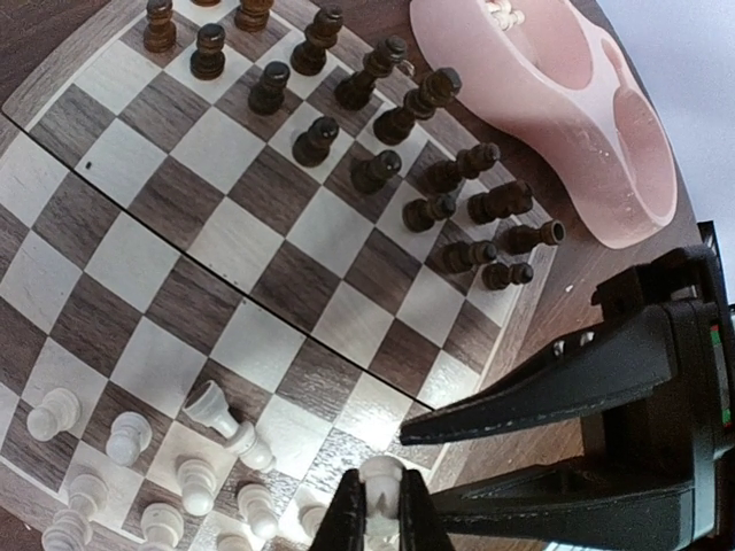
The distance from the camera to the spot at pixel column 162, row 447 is 130 millimeters.
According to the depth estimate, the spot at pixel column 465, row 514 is 90 millimeters from the camera.
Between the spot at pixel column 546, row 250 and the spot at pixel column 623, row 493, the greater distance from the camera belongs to the spot at pixel column 546, row 250.
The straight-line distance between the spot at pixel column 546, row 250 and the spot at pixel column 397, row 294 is 113 millimeters.
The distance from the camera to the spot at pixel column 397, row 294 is 179 millimeters.
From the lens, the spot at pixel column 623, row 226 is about 277 millimeters away.
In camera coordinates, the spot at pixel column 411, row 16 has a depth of 223 millimeters.
